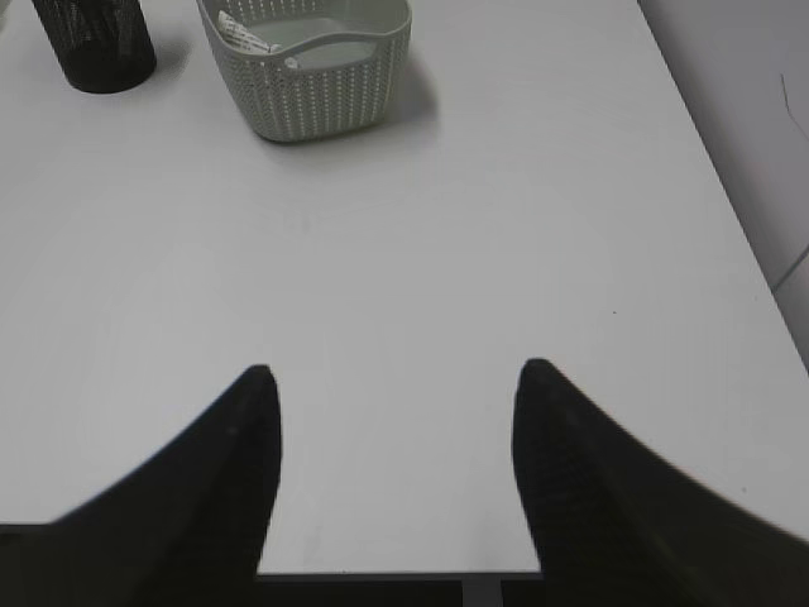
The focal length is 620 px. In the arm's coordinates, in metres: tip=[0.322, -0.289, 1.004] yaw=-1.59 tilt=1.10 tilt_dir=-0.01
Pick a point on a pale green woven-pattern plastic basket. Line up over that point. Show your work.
Pale green woven-pattern plastic basket: at (310, 57)
Spot straight below the gripper: below the picture
Offset right in the picture ≈ -0.061 m
Offset up in the picture ≈ 0.361 m
Picture right, in the arm's axes = (cos(yaw), sin(yaw)) = (cos(-1.59), sin(-1.59)) = (-0.019, -1.000)
Picture up, in the arm's axes = (-sin(yaw), cos(yaw)) = (1.000, -0.019)
Move = offset right × picture right + offset up × picture up = -0.061 × (-0.019, -1.000) + 0.361 × (1.000, -0.019) = (0.362, 0.054) m
Target = tip + move = (0.322, -0.289) + (0.362, 0.054) = (0.684, -0.235) m
Distance to move = √(0.362² + 0.054²) = 0.366 m
Lined up already (within 0.02 m)? 0.366 ≥ 0.02, so no
